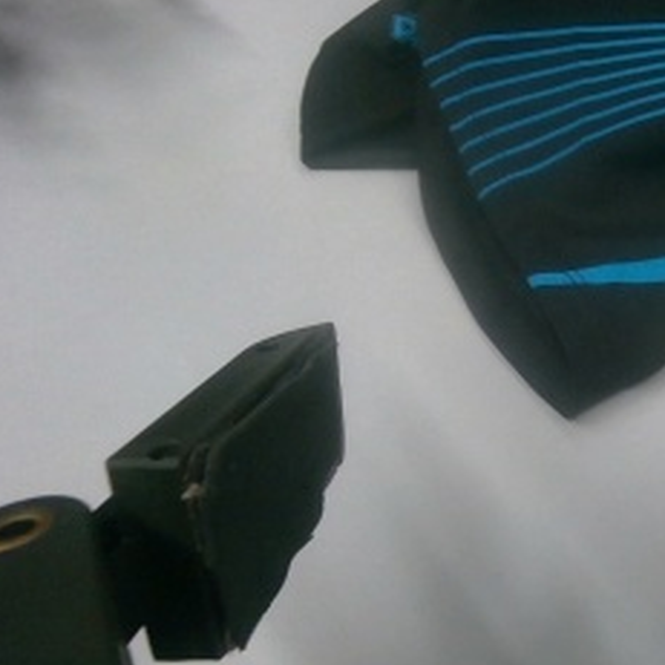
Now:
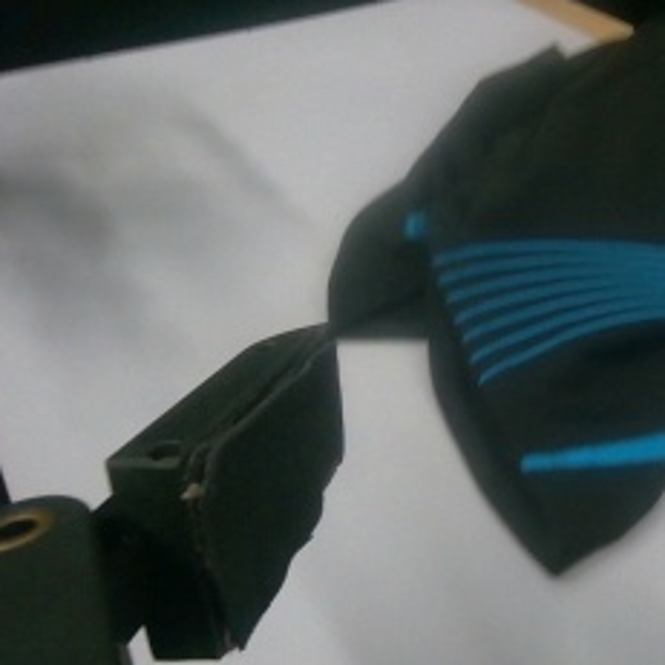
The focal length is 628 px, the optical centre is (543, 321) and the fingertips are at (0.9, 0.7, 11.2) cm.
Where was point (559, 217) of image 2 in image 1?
out of view
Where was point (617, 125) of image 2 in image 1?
out of view
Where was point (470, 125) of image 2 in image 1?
out of view
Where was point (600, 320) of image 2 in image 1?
[630, 115]
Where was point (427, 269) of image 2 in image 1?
[417, 78]
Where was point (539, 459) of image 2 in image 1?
[552, 275]
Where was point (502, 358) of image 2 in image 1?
[506, 169]
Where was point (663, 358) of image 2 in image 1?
out of view
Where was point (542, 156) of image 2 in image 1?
out of view
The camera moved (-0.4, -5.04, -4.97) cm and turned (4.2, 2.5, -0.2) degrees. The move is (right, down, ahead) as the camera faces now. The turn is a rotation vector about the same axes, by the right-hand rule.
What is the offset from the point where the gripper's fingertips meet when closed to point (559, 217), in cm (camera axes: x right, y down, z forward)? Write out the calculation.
Match in image 1: out of view, so can't triangulate
Depth by eye ≈ 26.5 cm
Right of the camera = (x - centre x) * depth / focal length = (559 - 543) * 26.5 / 628 = 0.7 cm
Down from the camera = (y - centre y) * depth / focal length = (217 - 321) * 26.5 / 628 = -4.4 cm
Offset = (right, down, depth) - fingertips = (0.7, -4.4, 26.5) - (0.9, 0.7, 11.2) = (-0.2, -5.1, 15.3) cm
Would closing now pinch that exact spot? no
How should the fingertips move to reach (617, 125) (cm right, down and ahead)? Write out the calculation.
Match in image 1: out of view, so can't triangulate
Depth by eye ≈ 25.4 cm
Right of the camera = (x - centre x) * depth / focal length = (617 - 543) * 25.4 / 628 = 3.0 cm
Down from the camera = (y - centre y) * depth / focal length = (125 - 321) * 25.4 / 628 = -7.9 cm
Offset = (right, down, depth) - fingertips = (3.0, -7.9, 25.4) - (0.9, 0.7, 11.2) = (2.1, -8.6, 14.2) cm
Would closing now pinch that exact spot? no
